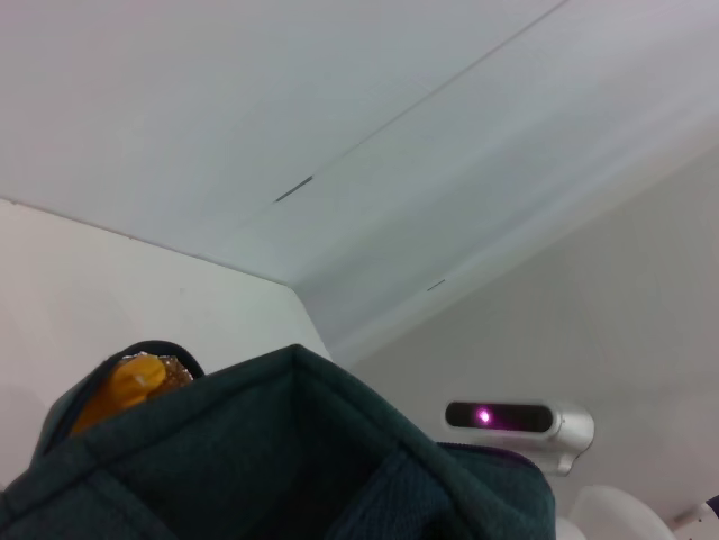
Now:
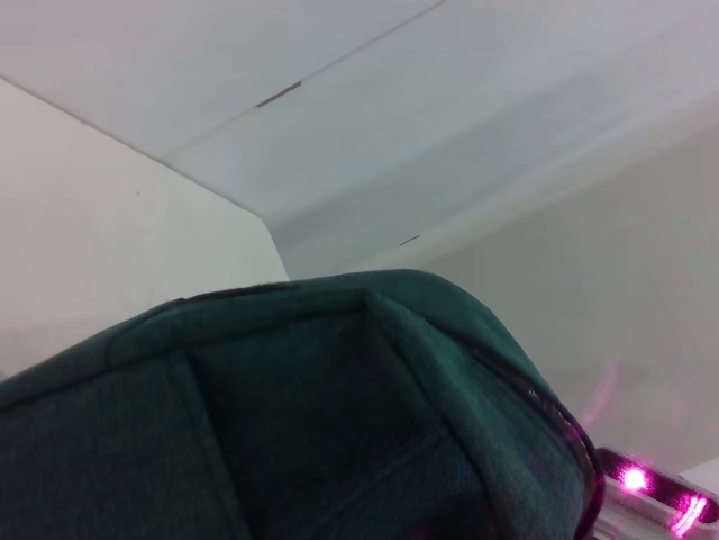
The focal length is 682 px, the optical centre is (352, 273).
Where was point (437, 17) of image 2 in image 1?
[425, 109]
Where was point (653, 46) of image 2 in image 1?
[634, 95]
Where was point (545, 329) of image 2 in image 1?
[575, 357]
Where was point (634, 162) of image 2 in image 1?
[642, 189]
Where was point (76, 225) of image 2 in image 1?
[133, 330]
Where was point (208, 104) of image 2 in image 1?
[233, 206]
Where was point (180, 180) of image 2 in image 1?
[215, 269]
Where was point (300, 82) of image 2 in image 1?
[312, 176]
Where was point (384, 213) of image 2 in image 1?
[404, 266]
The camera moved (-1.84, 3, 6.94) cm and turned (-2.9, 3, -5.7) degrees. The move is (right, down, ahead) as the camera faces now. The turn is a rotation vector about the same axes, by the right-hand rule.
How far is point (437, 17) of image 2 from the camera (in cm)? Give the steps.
Same point in image 1: (425, 109)
Lens distortion: small
With the camera's turn undone = (425, 109) rotated by (2.9, -3, 5.7) degrees = (408, 79)
Disparity in y = 79 - 17 = 62 px
Pixels from centre = 79 - 273 = -194 px
Depth = (focal length * move down - pixels from centre * move ahead) / disparity = (682 * 3 - (-194) * 6.94) / 62 = (2046 - (-1346.36)) / 62 = 3392.36 / 62 = 54.7 cm
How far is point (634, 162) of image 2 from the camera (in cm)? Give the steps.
Same point in image 1: (642, 189)
Lens distortion: small
With the camera's turn undone = (642, 189) rotated by (2.9, -3, 5.7) degrees = (611, 183)
Disparity in x = 611 - 634 = -23 px
Pixels from centre = 611 - 352 = 259 px
Depth = (focal length * move right - pixels from centre * move ahead) / disparity = (682 * (-1.84) - 259 * 6.94) / (-23) = (-1254.88 - 1797.46) / (-23) = -3052.34 / (-23) = 132.7 cm
